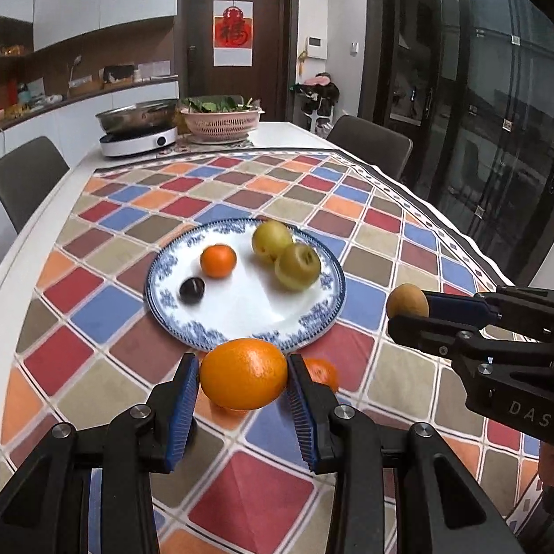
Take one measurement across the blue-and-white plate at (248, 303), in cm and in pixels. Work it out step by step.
True size: about 21.3 cm
Edge pixels: (146, 283), (345, 286)
Size in the image = sqrt((345 - 146)^2 + (286 - 283)^2) = 199 px
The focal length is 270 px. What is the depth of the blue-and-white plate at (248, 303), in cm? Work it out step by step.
Distance = focal length * true size / size in the image = 270 * 21.3 / 199 = 28.9 cm
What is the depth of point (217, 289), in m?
0.29
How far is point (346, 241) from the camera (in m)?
0.36
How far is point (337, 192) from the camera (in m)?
0.49
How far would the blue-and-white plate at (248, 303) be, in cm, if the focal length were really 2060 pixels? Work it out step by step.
Distance = focal length * true size / size in the image = 2060 * 21.3 / 199 = 220.5 cm
